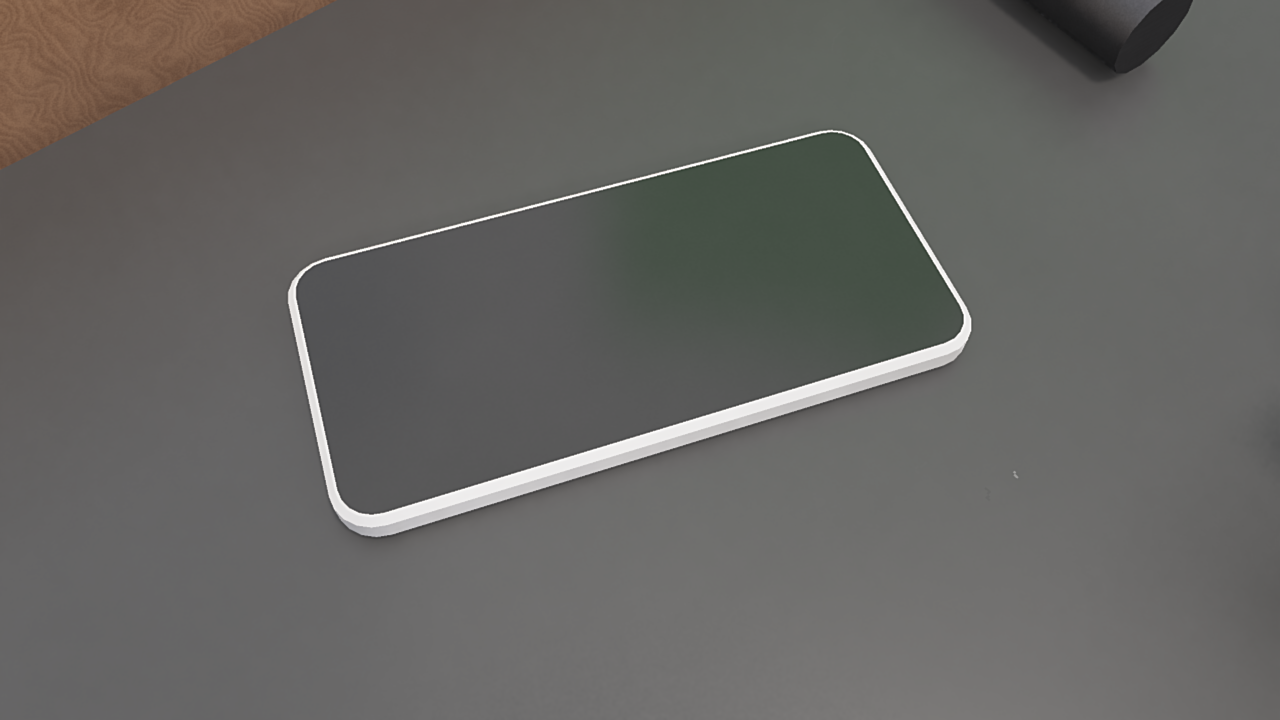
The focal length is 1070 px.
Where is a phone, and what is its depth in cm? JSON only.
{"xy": [612, 327], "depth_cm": 24.0}
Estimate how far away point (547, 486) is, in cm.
22.7
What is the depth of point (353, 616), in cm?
21.3
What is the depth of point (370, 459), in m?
0.222
